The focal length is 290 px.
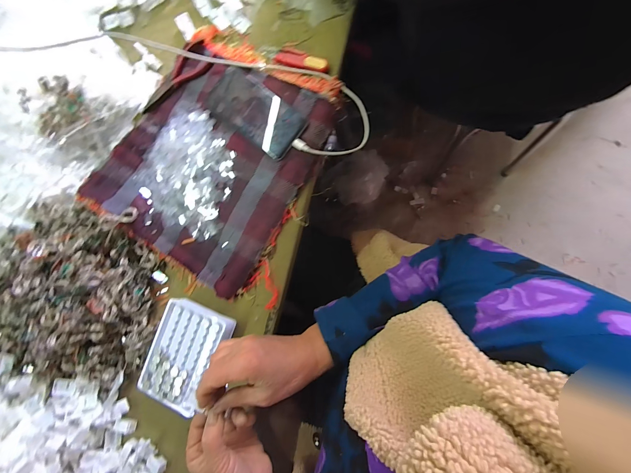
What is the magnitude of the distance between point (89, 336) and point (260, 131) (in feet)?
1.228

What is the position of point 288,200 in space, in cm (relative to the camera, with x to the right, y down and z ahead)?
(-3.8, -5.2, 41.6)

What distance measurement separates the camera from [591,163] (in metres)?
1.035

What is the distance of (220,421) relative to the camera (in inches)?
12.38

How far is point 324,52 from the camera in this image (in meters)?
0.439

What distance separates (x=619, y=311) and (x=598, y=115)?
1268 millimetres

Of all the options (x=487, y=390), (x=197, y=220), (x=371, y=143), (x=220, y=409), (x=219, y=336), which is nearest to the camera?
(x=487, y=390)

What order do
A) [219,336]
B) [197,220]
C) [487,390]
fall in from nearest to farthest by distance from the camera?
1. [487,390]
2. [219,336]
3. [197,220]

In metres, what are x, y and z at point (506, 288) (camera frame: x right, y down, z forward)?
(0.159, 0.043, 0.242)

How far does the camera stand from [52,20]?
484 millimetres

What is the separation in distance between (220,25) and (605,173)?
1.293 m

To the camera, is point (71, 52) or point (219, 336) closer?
point (219, 336)

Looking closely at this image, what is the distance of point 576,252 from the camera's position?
99.3cm

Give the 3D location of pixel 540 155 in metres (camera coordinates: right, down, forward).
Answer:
(0.816, -0.294, 1.056)

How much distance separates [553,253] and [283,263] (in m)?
1.056

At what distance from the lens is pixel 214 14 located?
0.484 meters

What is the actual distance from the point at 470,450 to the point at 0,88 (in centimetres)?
72.2

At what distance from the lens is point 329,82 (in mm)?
424

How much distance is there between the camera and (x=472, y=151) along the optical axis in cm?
108.0

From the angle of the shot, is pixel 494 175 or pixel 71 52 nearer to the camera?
pixel 71 52

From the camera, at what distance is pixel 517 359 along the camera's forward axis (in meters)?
0.182

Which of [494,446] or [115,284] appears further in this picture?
[115,284]

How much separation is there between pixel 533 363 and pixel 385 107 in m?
0.959
